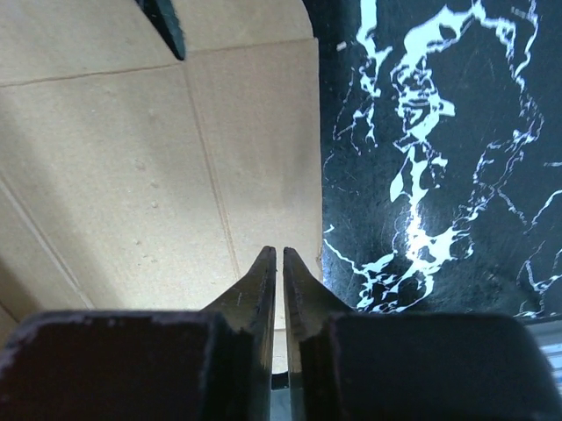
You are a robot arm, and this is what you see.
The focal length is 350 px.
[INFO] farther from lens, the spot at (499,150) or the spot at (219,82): The spot at (499,150)
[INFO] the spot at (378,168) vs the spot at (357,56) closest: The spot at (357,56)
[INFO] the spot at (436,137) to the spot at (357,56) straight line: 5 centimeters
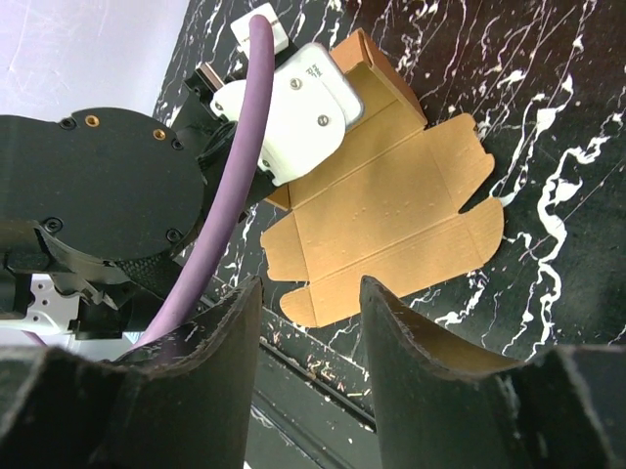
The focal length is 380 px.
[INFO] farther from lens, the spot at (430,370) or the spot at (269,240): The spot at (269,240)
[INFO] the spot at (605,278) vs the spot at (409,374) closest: The spot at (409,374)
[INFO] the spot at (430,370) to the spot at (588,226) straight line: 27 centimeters
